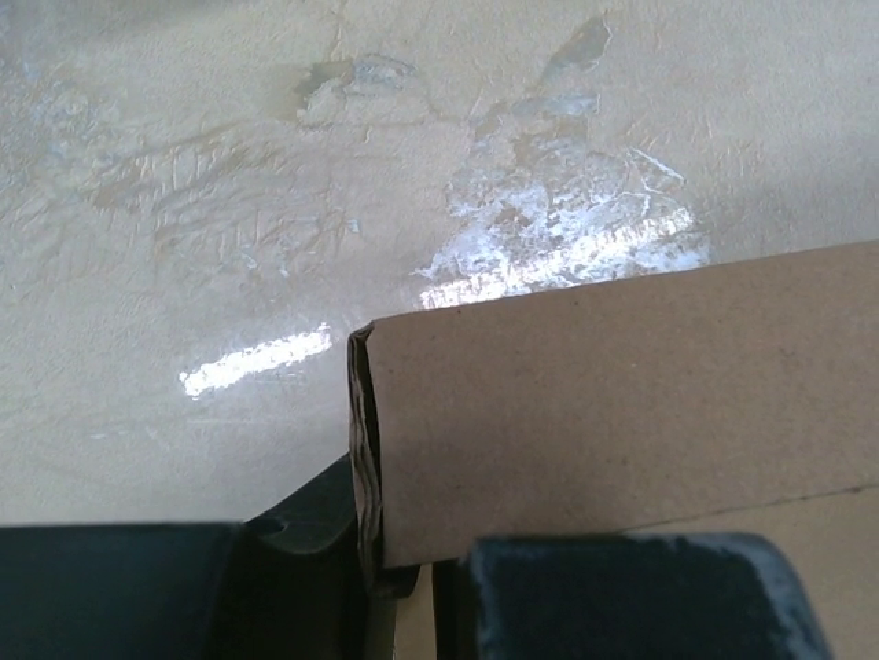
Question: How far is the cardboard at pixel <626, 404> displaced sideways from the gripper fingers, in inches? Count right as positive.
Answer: 1.5

